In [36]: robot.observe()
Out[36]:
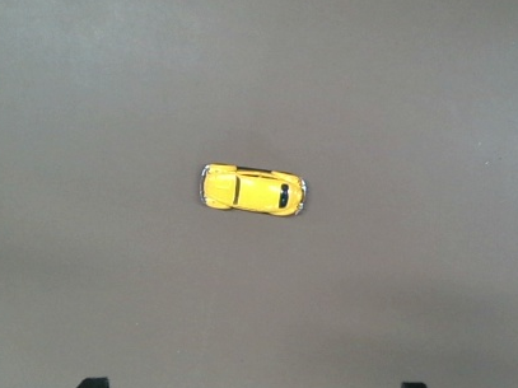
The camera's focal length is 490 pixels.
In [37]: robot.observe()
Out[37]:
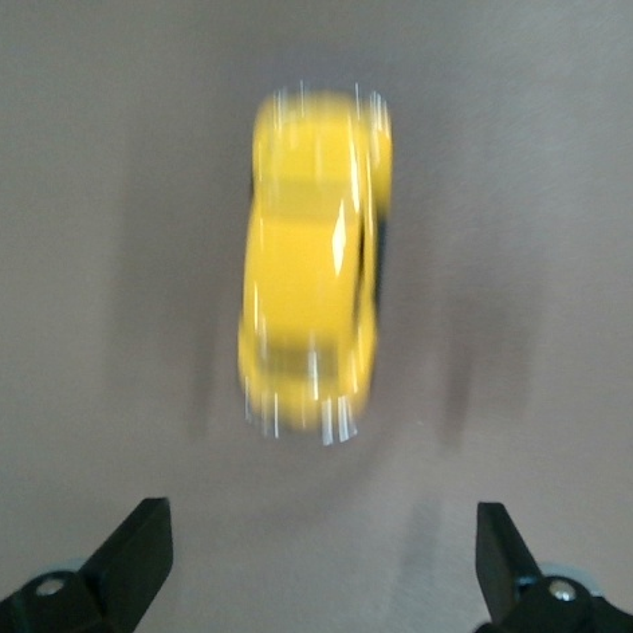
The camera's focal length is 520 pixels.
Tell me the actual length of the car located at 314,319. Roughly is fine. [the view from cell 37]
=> 123 mm.
